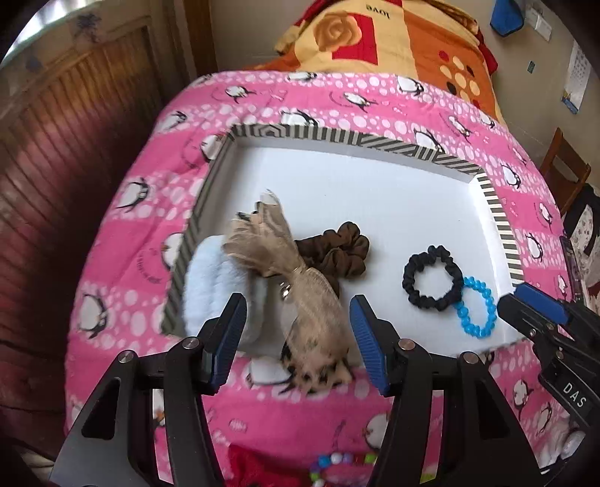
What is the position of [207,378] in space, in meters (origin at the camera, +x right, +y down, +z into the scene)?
(-0.030, 0.044, 0.063)

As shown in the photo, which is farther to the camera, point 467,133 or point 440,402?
point 467,133

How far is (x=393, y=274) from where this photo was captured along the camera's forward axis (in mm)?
191

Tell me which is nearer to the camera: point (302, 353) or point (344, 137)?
point (302, 353)

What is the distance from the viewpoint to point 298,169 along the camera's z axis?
0.241 meters

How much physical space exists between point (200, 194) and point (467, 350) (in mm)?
282

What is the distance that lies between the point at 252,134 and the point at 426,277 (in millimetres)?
237

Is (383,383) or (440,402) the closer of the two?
(383,383)

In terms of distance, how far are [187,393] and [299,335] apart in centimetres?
7.8

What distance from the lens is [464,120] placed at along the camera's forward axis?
294 mm

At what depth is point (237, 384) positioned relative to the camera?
14.7 centimetres

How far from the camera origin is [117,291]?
0.549ft

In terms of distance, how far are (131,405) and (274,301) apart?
0.445 feet

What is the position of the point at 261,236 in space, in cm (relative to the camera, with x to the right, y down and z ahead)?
(-2.3, -0.6, 14.9)

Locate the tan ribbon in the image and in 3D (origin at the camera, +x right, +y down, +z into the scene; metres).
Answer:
(300, 270), at (0.002, 0.016, 0.145)

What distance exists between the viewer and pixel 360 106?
290 mm

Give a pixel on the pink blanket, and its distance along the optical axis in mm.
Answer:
(124,262), 180 mm

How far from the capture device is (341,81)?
0.312 metres

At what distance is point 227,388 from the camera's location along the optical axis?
0.145 metres
